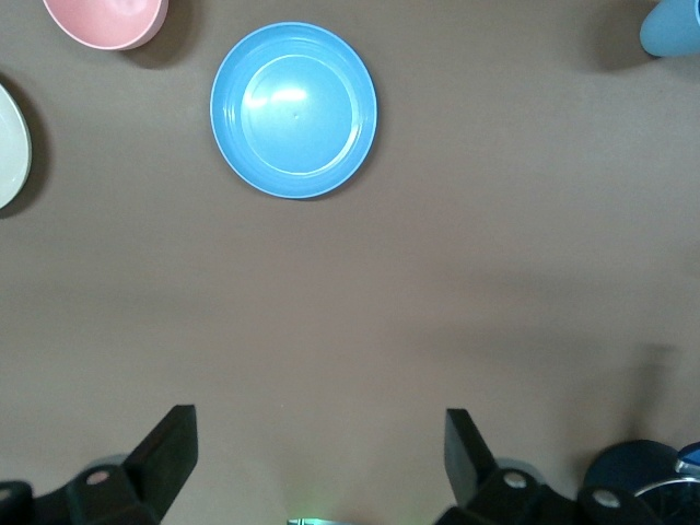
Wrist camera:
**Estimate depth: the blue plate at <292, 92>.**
512 mm

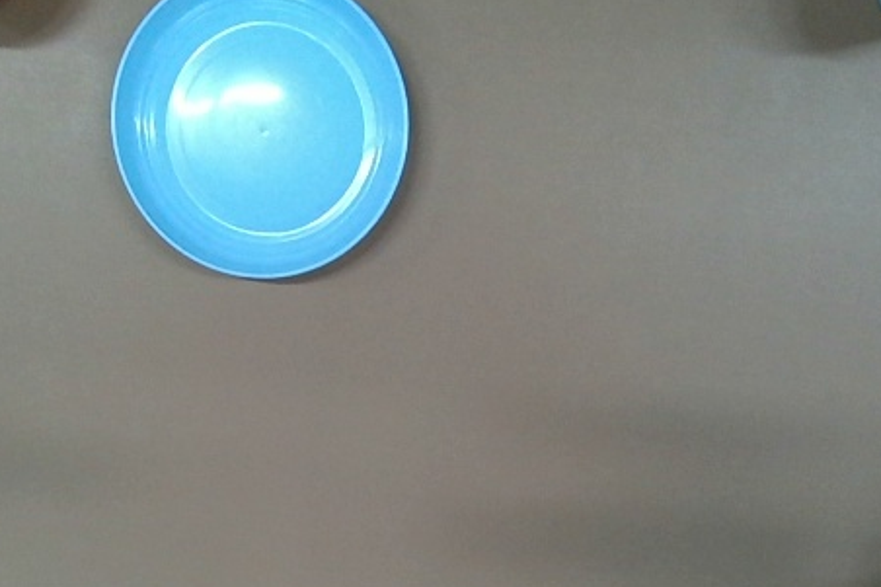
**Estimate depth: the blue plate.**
512 mm

